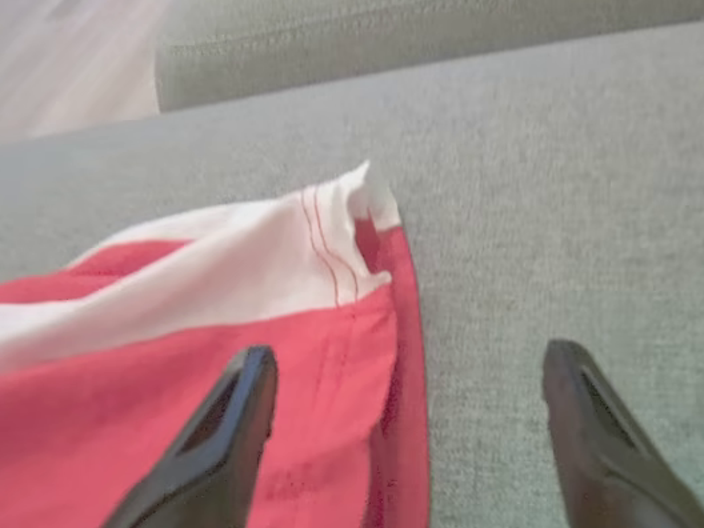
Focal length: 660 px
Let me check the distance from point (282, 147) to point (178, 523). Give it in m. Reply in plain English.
Estimated: 0.197 metres.
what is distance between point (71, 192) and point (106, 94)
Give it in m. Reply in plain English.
I'd say 1.116 metres.
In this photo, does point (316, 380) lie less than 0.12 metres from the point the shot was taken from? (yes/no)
No
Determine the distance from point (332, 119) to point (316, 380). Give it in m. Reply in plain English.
It comes to 0.140 metres.
